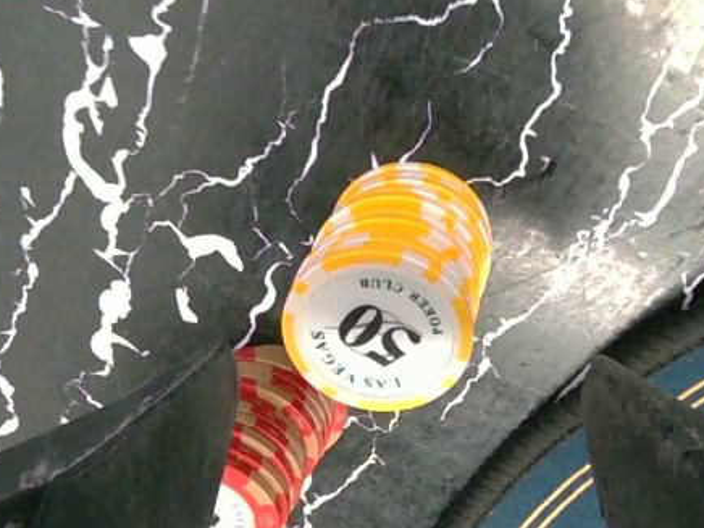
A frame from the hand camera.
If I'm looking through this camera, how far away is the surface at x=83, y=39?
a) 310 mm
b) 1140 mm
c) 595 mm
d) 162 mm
d)
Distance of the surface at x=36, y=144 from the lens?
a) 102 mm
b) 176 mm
b)
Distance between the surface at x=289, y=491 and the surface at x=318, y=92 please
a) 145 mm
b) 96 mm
b)
